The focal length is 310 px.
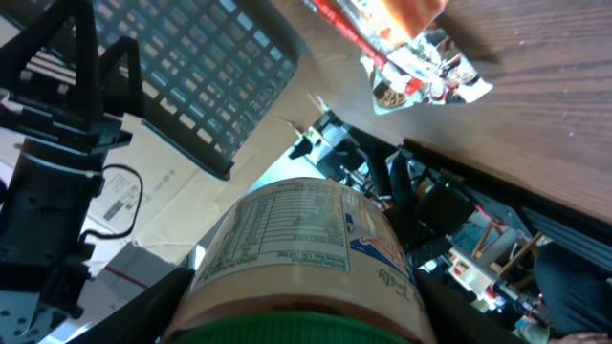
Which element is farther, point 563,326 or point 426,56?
point 563,326

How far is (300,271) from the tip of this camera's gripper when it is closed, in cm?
3.0

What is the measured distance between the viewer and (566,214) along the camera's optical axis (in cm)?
29.0

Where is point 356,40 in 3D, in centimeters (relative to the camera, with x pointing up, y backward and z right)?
(11.3, -26.8, 4.6)

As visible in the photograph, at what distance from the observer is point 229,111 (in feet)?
1.781

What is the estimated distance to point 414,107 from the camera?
0.374 m

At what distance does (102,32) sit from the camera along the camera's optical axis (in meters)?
0.451

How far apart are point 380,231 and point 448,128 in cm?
30.0

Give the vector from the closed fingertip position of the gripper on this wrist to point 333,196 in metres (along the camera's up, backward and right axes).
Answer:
(0.027, -0.001, 0.009)

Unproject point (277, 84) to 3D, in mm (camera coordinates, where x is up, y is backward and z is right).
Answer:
(154, -553, -46)

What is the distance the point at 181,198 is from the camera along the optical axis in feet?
2.557

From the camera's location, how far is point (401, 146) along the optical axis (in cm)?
51.8

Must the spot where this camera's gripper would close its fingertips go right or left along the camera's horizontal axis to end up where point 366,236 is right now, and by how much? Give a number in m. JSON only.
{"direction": "right", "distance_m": 0.017}

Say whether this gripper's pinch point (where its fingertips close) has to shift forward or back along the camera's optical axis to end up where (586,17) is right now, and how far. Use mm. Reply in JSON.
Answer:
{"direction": "forward", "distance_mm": 48}

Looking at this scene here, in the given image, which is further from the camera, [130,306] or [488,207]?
[488,207]

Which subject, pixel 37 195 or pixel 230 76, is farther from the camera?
pixel 230 76

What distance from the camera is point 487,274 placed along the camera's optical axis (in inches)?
56.30

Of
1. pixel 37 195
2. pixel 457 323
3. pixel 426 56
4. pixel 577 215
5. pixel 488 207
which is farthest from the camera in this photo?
pixel 488 207

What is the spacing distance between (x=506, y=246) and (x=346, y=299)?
227.3 centimetres

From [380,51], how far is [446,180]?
0.726ft

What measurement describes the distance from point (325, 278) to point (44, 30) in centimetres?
26.2

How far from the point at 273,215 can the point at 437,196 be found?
0.373 meters

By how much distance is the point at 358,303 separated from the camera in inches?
2.50

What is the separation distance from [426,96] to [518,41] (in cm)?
8.1

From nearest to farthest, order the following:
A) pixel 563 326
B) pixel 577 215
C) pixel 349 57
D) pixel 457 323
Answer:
pixel 457 323
pixel 577 215
pixel 349 57
pixel 563 326

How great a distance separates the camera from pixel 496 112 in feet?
0.829

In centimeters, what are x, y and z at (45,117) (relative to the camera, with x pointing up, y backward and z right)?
(4.0, -22.8, -19.1)
